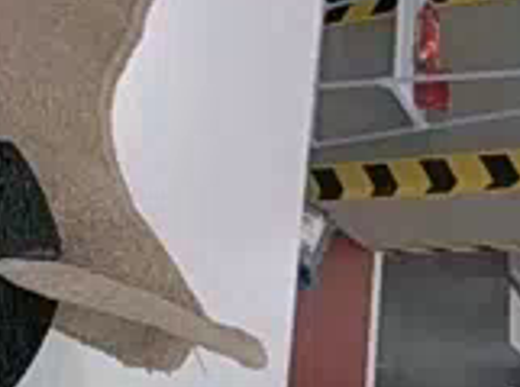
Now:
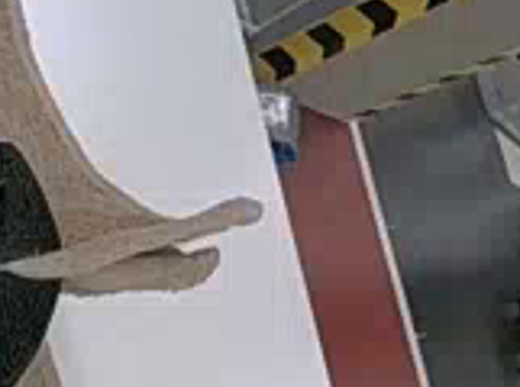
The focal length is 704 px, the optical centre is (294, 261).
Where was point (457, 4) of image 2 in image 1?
[517, 192]
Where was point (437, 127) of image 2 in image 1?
[457, 272]
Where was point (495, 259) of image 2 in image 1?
out of view
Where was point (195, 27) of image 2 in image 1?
[245, 310]
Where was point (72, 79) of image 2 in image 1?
out of view
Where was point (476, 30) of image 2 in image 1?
out of view
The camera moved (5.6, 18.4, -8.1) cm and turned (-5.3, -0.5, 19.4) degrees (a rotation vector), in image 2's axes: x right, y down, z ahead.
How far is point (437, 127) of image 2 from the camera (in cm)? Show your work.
Match in image 1: (457, 272)
Lens distortion: small
Without the rotation = (457, 272) rotated by (5.3, 0.5, -19.4) degrees = (448, 152)
Shift in y = 152 - 127 = 25 px
Pixels from centre = 152 - 261 = -109 px
Depth = (focal length * move down - pixels from centre * move ahead) / shift = (704 * 18.4 - (-109) * (-8.1)) / 25 = (12953.6 - 882.9) / 25 = 12070.7 / 25 = 482.8 cm
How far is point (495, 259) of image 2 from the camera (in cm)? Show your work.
Match in image 1: out of view, so can't triangulate
Depth ≈ 513.5 cm
